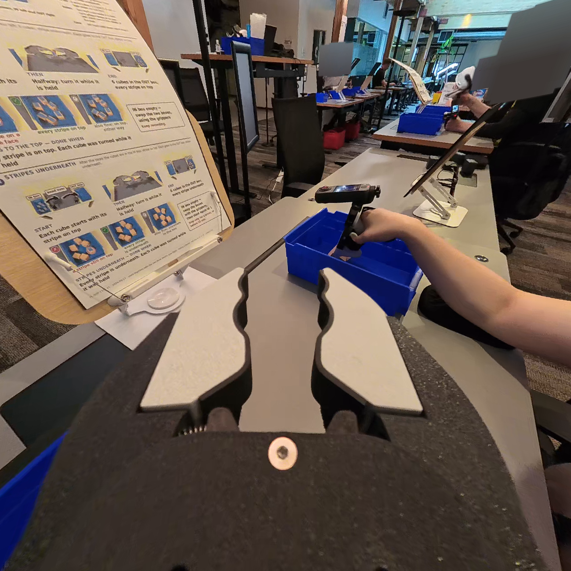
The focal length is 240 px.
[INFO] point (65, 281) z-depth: 0.294 metres
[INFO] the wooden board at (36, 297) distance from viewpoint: 0.278 metres
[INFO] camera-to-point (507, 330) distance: 0.420 metres
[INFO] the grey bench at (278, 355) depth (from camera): 0.434 metres
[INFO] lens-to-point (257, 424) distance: 0.348 metres
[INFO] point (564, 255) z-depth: 2.010 metres
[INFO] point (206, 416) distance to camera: 0.065 metres
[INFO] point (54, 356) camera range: 0.417 metres
